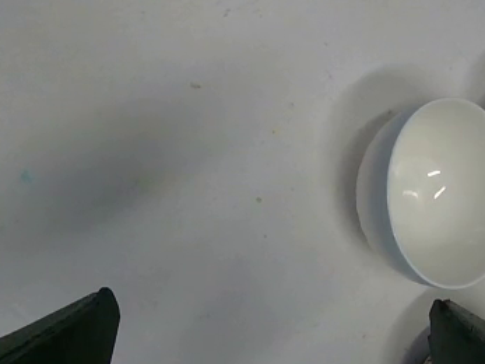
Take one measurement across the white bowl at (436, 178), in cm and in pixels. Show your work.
Actual size ~ 11.3 cm
Opposite edges: (436, 101), (436, 286)
Size in the image = 286 - 101 = 185 px
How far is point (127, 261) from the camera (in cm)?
29.3
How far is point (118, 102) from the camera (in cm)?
28.6
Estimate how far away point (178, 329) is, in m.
0.31
